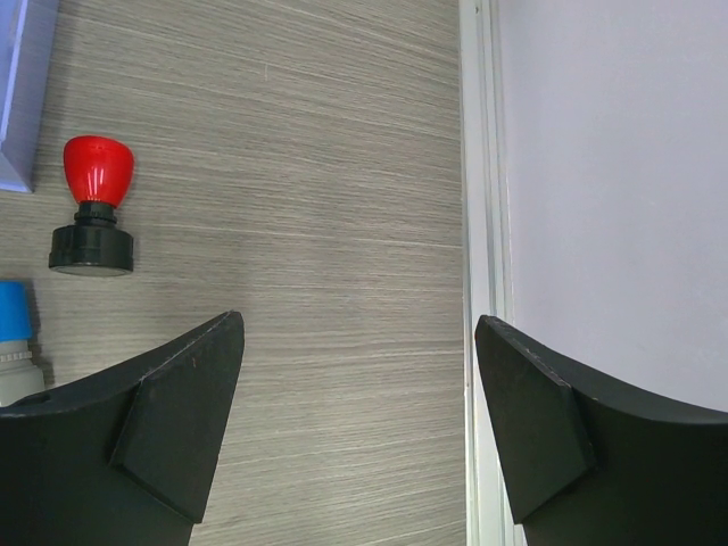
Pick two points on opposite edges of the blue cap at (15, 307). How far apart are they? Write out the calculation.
True size: about 3.1 cm
Edge pixels: (15, 281), (15, 339)
Size in pixels = 339 - 281 = 58 px
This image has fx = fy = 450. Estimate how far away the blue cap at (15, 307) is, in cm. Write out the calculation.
Distance from the camera = focal length * true size / size in pixels = 450 * 3.1 / 58 = 24.1 cm
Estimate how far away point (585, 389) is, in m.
0.083
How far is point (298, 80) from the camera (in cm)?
33.7
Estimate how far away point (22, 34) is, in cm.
20.8
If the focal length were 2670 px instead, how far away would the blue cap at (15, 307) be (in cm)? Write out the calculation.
Distance from the camera = focal length * true size / size in pixels = 2670 * 3.1 / 58 = 142.7 cm
